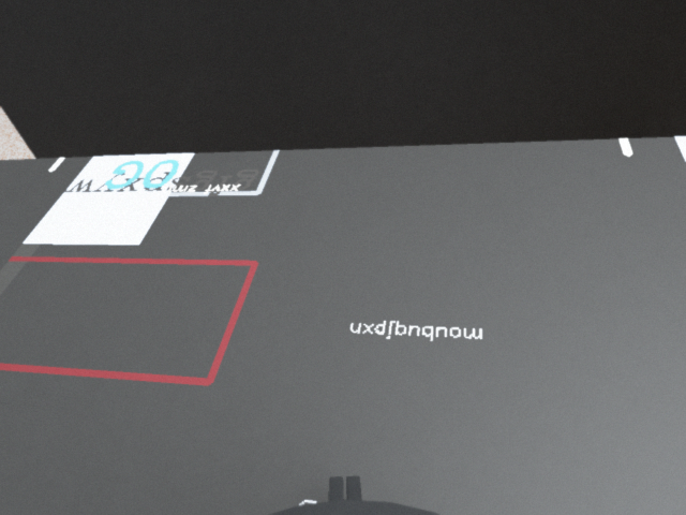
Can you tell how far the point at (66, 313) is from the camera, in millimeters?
approximately 252 mm
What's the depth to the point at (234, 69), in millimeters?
approximately 545 mm
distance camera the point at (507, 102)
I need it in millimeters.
approximately 520 mm
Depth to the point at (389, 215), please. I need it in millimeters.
approximately 265 mm
